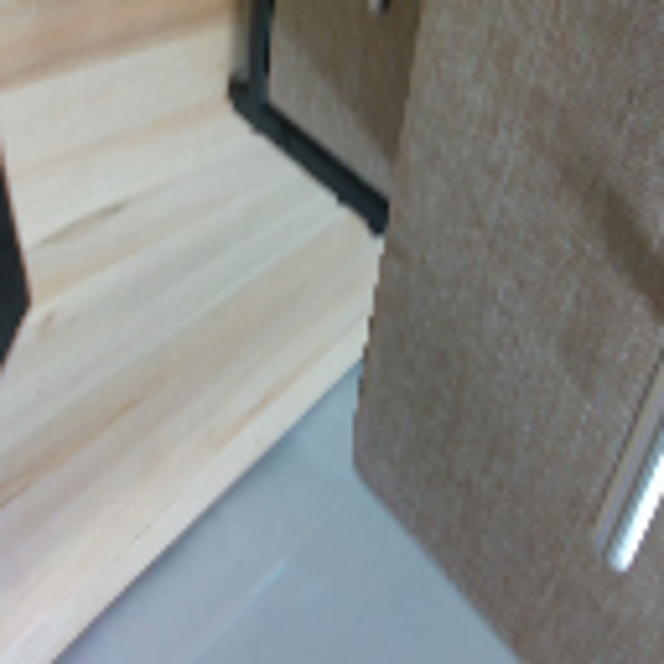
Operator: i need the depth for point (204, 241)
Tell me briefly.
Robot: In camera coordinates, point (204, 241) has a depth of 51.3 centimeters.
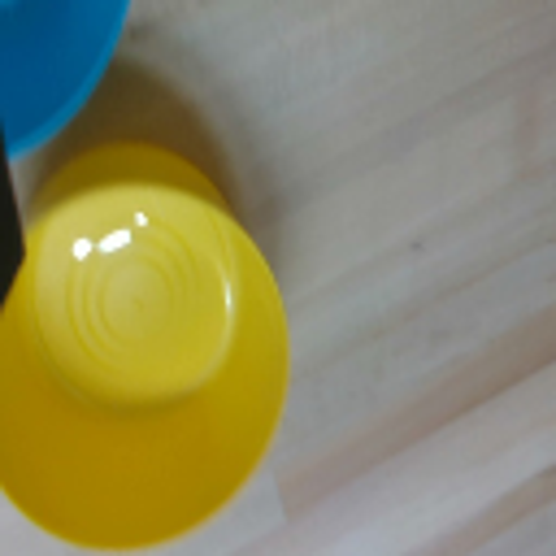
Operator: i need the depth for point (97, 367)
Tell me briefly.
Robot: In camera coordinates, point (97, 367) has a depth of 23.8 centimeters.
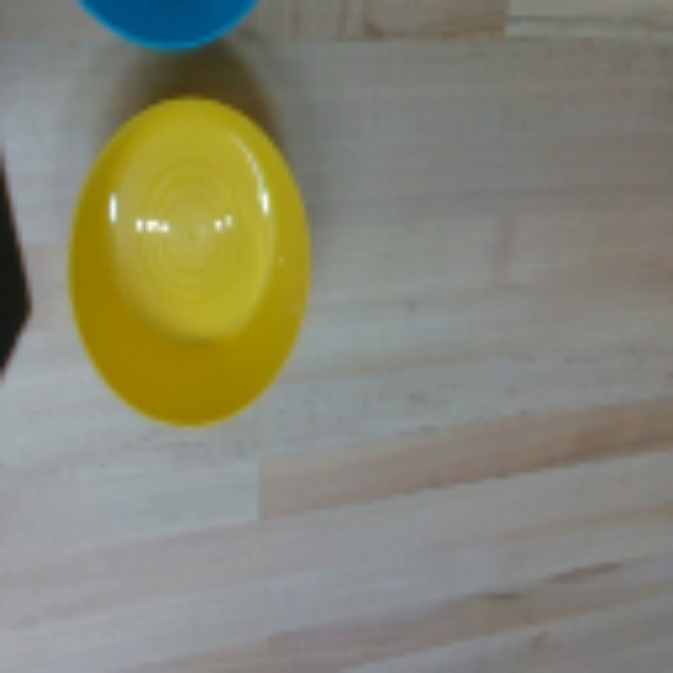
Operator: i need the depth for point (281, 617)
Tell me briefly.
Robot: In camera coordinates, point (281, 617) has a depth of 45.3 centimeters.
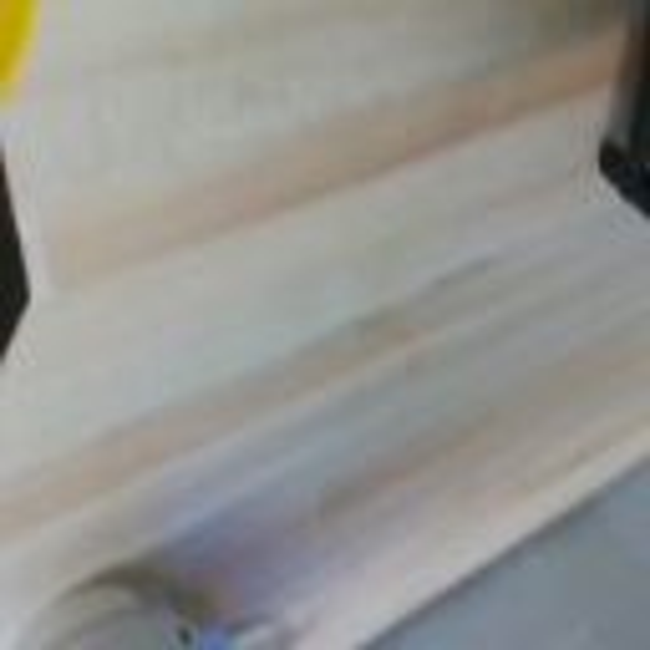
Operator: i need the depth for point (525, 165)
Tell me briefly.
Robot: In camera coordinates, point (525, 165) has a depth of 43.3 centimeters.
